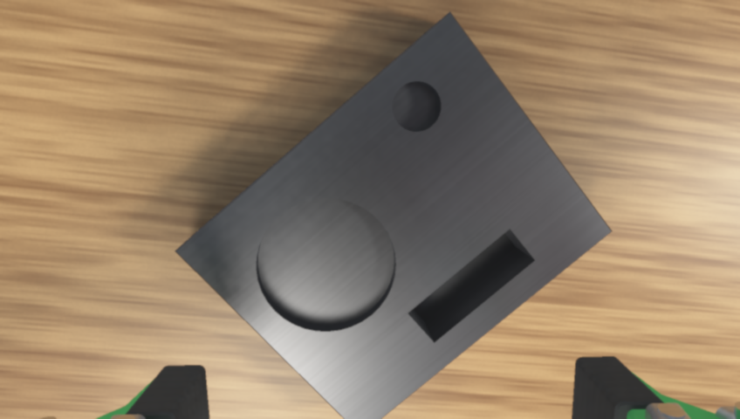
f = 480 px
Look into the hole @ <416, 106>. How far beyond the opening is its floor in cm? ~0.6 cm
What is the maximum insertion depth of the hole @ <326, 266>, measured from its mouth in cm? ~0.4 cm
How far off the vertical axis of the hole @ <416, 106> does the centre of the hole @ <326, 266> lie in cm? ~5.4 cm
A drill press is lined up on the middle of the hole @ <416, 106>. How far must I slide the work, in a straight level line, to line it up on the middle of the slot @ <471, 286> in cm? ~5.8 cm
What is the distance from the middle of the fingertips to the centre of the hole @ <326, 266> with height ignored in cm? ~3.0 cm
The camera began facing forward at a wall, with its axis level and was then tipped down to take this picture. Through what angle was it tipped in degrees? ~78 deg
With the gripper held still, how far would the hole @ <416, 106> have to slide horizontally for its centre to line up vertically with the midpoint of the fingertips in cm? ~7.4 cm
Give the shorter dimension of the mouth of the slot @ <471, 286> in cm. ~1.4 cm
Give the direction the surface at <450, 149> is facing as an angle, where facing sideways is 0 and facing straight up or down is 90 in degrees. ~90 deg
